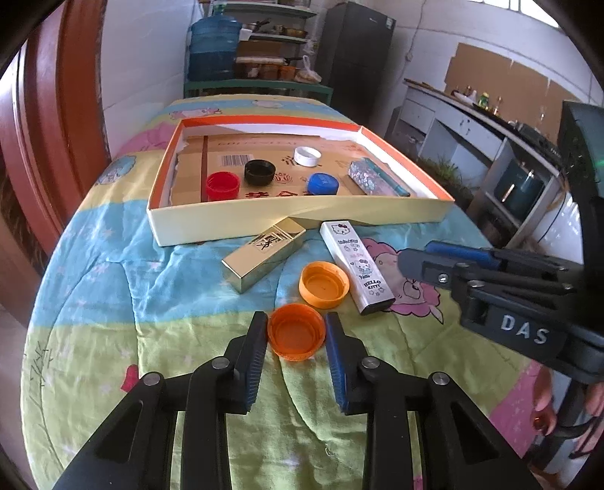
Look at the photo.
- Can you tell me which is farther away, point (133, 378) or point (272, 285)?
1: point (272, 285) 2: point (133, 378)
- 1
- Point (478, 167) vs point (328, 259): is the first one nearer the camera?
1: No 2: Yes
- 1
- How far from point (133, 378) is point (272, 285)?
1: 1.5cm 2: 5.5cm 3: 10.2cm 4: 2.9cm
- 3
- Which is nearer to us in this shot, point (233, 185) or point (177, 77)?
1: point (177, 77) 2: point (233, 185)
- 2
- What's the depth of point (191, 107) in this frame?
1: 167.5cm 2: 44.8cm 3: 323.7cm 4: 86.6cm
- 2
